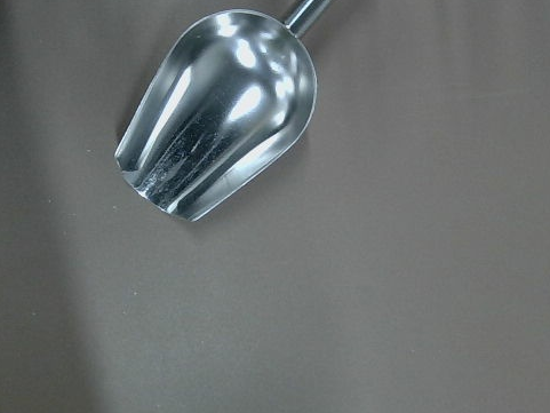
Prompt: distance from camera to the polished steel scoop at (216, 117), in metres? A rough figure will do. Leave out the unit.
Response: 0.34

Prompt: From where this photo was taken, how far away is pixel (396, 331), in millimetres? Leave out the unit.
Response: 419

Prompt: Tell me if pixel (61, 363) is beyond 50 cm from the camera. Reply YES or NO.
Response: NO

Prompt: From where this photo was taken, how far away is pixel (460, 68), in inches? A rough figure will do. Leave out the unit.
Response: 15

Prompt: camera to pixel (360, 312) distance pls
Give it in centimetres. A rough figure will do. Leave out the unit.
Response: 41

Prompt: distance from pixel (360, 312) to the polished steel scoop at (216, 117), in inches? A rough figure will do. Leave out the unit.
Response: 7

